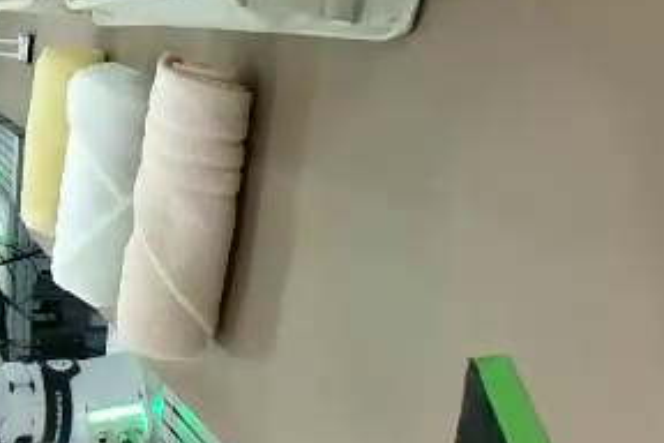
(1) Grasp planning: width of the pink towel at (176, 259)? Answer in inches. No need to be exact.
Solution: About 3 in, judging by the image.
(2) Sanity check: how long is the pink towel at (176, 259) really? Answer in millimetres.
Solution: I'd say 206 mm.
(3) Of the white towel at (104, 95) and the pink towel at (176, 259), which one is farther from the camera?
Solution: The more distant is the white towel.
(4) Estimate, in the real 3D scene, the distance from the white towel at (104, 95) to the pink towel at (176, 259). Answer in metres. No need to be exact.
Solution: About 0.19 m, straight-line.
